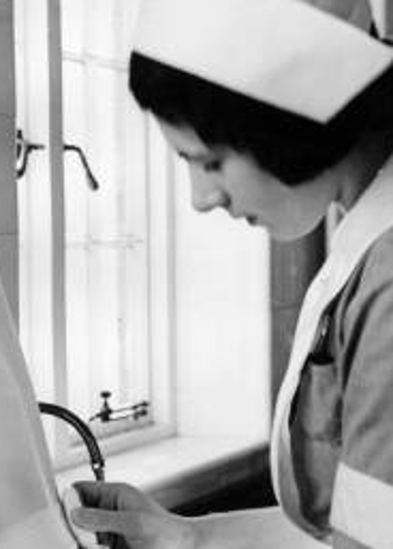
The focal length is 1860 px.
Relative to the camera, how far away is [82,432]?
194 centimetres

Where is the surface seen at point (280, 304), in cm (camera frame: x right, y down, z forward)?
(13, 5, 285)

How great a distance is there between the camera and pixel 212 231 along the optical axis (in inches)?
110

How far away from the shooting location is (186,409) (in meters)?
2.79

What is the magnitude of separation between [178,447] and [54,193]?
57cm

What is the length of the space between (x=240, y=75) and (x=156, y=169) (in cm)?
144

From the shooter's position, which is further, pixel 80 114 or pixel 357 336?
pixel 80 114

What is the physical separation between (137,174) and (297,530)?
1.20m

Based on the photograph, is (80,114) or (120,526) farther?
(80,114)

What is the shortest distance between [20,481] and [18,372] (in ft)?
0.30

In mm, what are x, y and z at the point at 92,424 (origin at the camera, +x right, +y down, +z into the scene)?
(-139, 200, 2494)

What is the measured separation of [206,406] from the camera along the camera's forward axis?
280 centimetres

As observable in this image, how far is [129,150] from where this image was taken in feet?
8.51

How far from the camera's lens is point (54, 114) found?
221 cm

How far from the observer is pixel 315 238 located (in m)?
3.05

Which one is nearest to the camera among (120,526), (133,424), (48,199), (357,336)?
(357,336)

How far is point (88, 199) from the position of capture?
2.49 m

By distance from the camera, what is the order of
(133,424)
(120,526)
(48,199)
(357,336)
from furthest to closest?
(133,424) → (48,199) → (120,526) → (357,336)

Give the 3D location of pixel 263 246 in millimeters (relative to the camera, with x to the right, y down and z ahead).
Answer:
(101, -41, 2828)

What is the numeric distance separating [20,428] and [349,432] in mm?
415

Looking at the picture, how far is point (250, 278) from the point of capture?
2.77m

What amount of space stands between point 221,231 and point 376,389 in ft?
5.39

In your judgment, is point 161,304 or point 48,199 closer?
point 48,199
